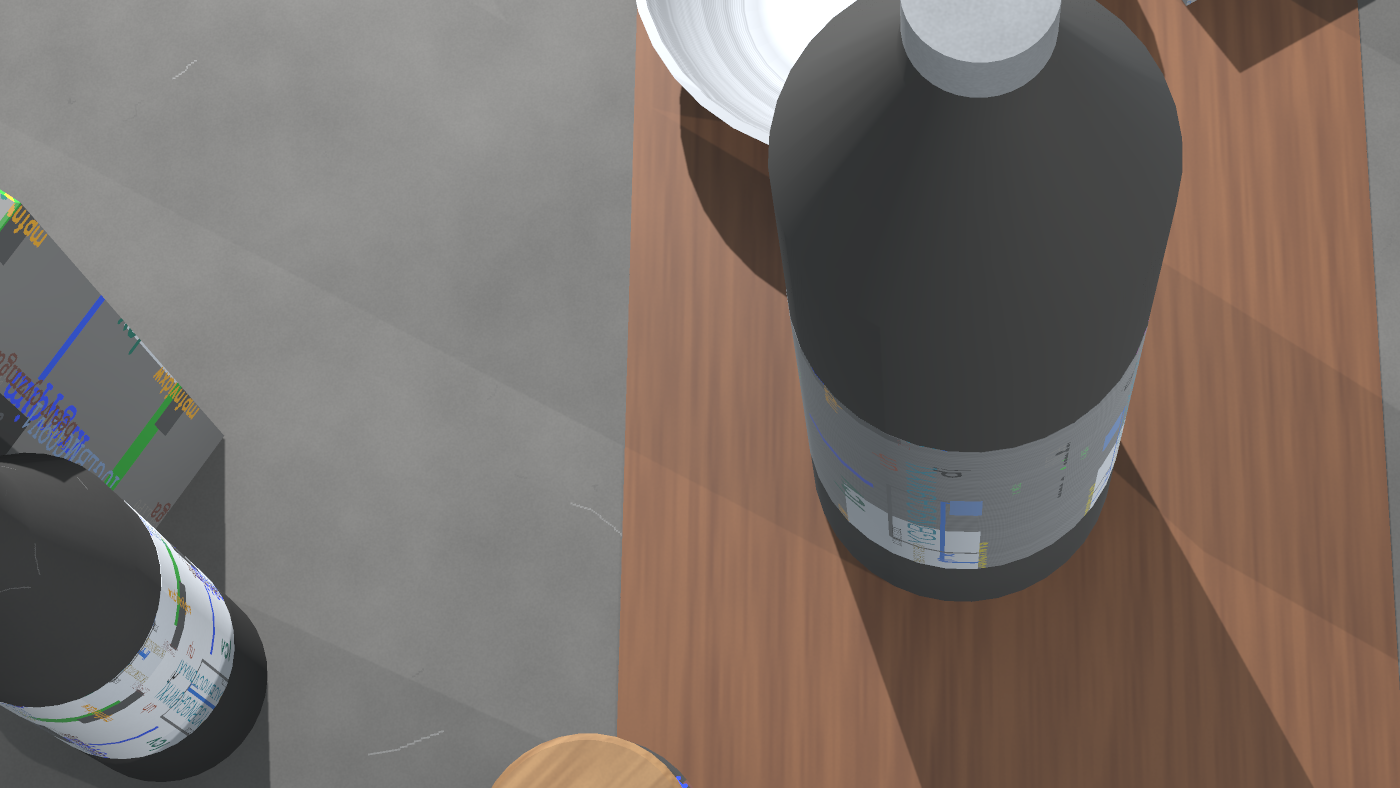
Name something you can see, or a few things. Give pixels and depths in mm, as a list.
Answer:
- bottle (970, 275): 543 mm

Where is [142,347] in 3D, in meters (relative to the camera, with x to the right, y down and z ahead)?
(-0.152, -0.013, 0.729)

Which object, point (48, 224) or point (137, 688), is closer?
point (137, 688)

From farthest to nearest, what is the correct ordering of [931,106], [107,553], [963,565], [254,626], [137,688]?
[254,626] → [963,565] → [137,688] → [107,553] → [931,106]

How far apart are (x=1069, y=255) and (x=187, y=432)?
333 mm

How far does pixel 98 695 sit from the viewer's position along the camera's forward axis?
2.219ft

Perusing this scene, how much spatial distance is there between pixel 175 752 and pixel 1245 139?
1.199 ft

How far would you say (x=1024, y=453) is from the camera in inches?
25.10

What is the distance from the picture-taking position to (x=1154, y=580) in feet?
2.544

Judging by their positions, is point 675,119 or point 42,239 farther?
point 675,119

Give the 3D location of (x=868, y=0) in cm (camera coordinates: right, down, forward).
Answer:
(3.6, -8.4, 57.0)

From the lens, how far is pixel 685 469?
797 mm

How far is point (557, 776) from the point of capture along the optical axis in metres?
0.665

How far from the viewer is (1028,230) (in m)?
0.536

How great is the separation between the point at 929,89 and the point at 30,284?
0.836 ft

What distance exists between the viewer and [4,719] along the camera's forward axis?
0.791 m

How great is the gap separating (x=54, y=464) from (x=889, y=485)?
0.680 feet

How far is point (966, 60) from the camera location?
1.613 feet
